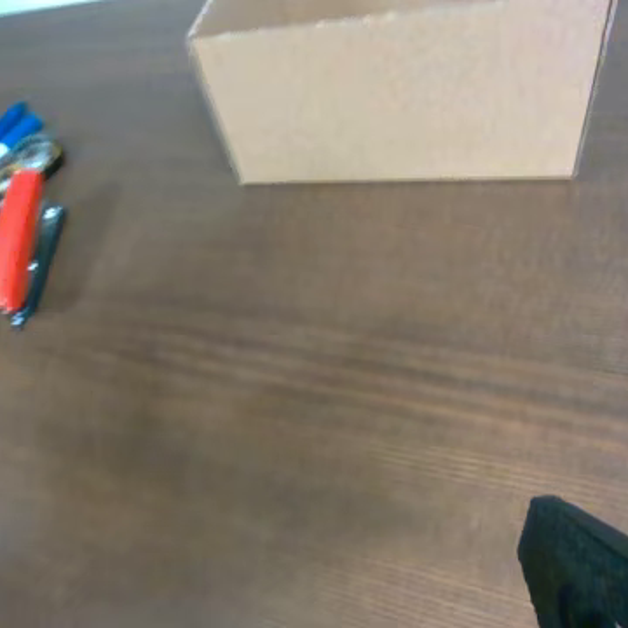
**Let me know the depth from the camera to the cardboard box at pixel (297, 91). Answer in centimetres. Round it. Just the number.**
30

